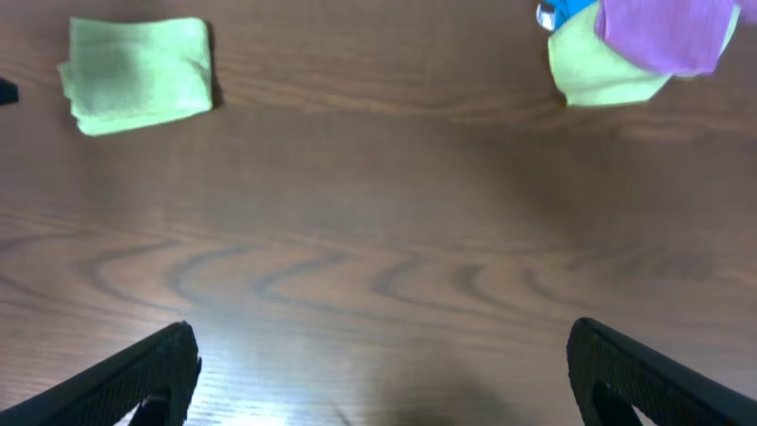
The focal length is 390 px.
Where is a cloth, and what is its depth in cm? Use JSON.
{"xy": [135, 71], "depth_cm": 44.3}
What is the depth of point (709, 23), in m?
0.454
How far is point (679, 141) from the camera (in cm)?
49.0
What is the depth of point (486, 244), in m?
0.450
